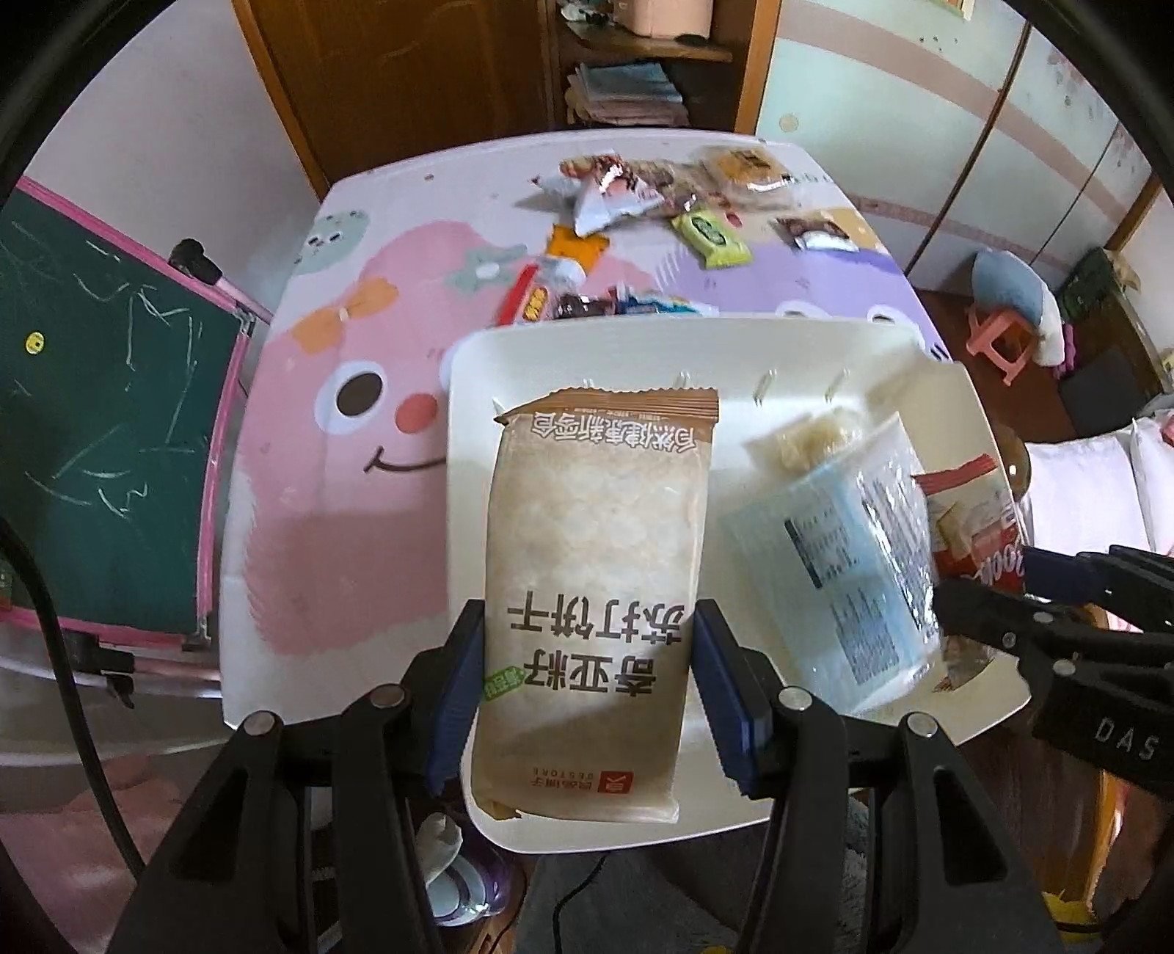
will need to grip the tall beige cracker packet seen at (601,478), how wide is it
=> 5.2 cm.
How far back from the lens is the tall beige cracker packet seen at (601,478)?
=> 11.4 cm.
